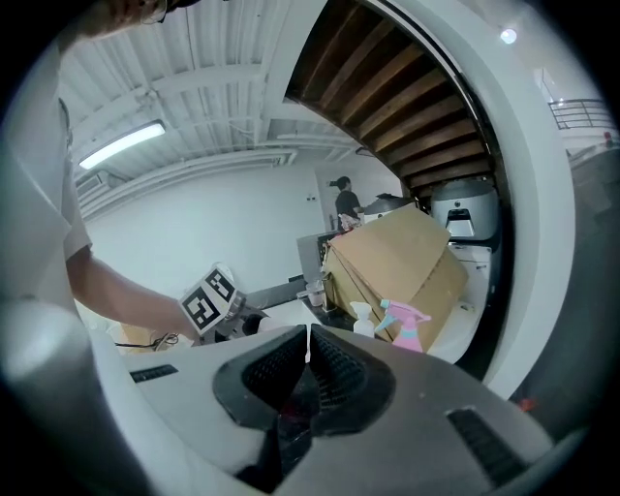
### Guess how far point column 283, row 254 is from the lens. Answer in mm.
2652 mm

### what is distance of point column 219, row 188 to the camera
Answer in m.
2.168 m

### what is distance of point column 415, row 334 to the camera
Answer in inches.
8.3 in

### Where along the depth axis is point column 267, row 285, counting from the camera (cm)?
258.5 cm

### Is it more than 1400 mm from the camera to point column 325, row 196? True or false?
true

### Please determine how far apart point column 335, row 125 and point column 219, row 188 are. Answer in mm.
2060 mm

